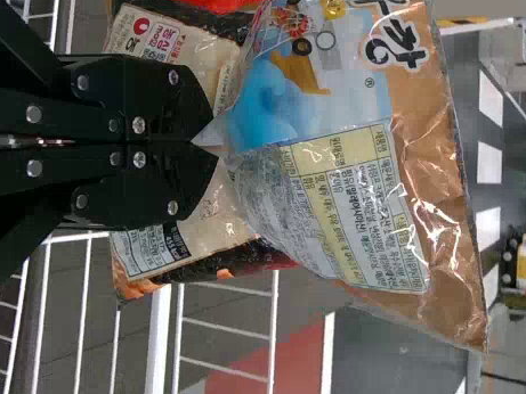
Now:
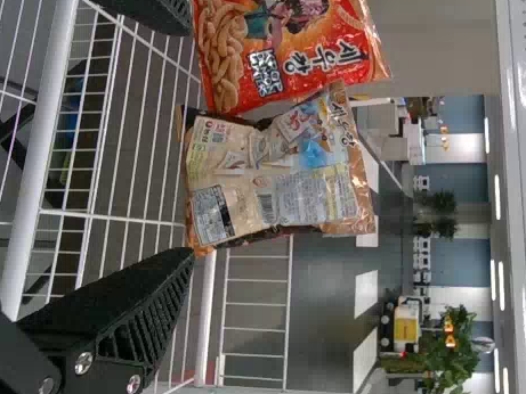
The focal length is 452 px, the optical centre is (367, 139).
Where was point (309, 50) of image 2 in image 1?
out of view
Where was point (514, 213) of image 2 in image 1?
out of view
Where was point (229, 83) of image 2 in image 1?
out of view
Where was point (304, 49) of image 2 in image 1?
out of view
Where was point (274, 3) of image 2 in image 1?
out of view
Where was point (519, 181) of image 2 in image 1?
out of view
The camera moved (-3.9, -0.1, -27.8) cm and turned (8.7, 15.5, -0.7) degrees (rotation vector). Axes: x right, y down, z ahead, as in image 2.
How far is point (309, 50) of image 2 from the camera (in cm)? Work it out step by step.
Same point in image 1: out of view, so can't triangulate
Estimated depth ~ 52.0 cm
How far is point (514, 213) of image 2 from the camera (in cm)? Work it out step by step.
Same point in image 1: out of view, so can't triangulate
Estimated depth ~ 48.4 cm
